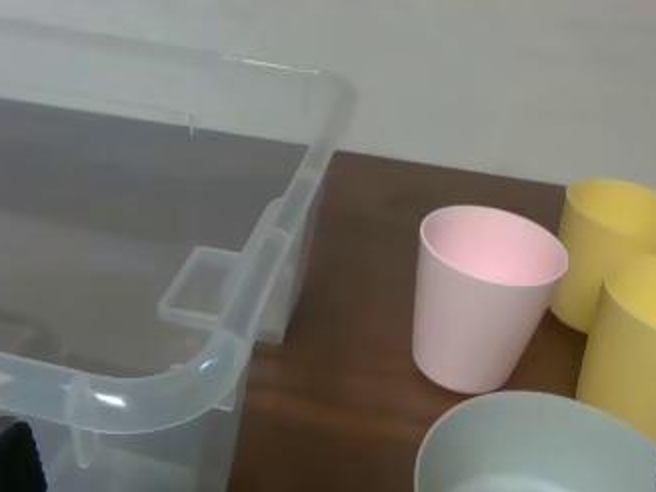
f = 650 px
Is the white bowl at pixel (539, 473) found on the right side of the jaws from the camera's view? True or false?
True.

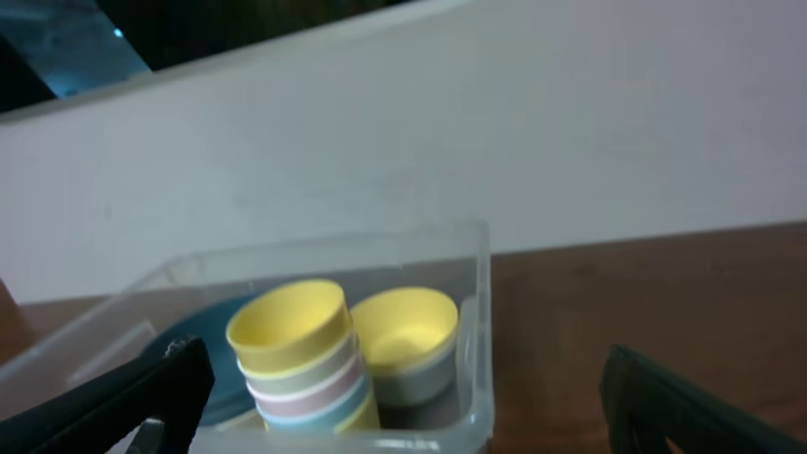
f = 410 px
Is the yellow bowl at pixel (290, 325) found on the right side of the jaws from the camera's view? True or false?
False.

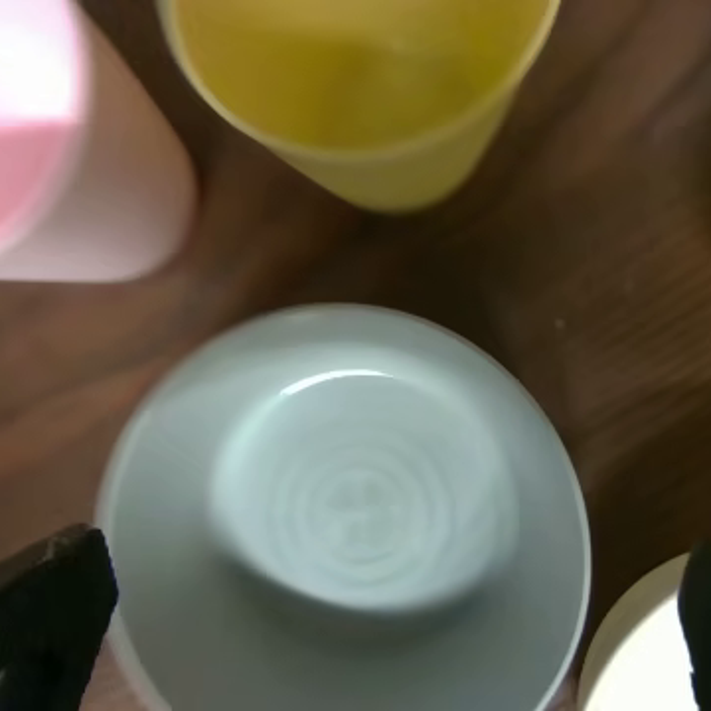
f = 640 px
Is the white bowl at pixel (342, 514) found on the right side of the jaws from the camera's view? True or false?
False.

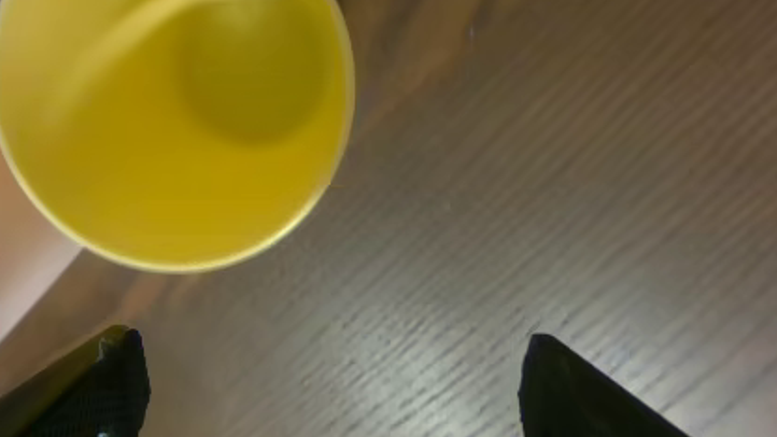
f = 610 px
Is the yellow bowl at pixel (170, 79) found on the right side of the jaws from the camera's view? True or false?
False.

